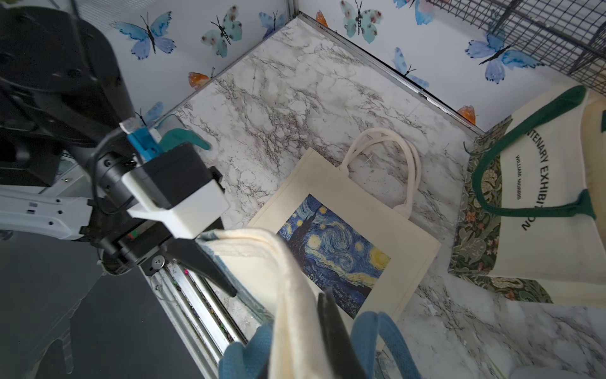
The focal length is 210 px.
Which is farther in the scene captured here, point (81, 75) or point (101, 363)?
point (101, 363)

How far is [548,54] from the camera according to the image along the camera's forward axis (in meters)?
0.394

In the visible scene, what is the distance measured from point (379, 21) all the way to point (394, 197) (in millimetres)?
462

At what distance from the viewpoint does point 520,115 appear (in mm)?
438

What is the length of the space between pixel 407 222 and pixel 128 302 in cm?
64.4

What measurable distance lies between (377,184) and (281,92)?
380 millimetres

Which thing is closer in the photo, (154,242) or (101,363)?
(154,242)

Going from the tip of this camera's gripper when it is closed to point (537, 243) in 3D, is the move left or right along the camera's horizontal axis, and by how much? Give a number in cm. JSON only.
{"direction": "right", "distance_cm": 34.8}

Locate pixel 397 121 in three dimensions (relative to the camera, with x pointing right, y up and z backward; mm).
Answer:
(254, 172, -582)

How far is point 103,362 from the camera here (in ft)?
1.428

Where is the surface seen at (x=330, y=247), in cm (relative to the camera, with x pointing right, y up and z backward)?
(5.9, -12.4, -47.7)

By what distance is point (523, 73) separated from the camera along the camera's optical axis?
0.436 metres

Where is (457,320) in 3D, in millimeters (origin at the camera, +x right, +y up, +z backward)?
(307, -248, -426)

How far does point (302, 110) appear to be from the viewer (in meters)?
0.611

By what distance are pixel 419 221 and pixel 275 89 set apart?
0.522 m

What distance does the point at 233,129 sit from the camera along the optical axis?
604mm

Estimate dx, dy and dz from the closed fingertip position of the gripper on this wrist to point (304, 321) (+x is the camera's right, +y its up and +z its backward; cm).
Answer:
(-0.1, 0.8, 2.2)

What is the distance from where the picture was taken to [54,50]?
11.4 cm

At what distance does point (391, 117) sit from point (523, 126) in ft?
0.890

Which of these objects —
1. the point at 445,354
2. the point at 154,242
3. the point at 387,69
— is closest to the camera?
the point at 154,242

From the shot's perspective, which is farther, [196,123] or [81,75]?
[196,123]

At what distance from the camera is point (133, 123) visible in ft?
0.428

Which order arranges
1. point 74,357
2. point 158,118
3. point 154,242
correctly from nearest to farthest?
point 154,242, point 74,357, point 158,118

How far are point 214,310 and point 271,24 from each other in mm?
855

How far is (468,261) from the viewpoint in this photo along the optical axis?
16.75 inches

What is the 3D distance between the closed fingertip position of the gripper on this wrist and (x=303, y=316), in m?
0.023

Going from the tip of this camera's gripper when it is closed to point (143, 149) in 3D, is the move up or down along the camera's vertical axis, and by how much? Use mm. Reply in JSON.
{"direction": "up", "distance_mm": 73}
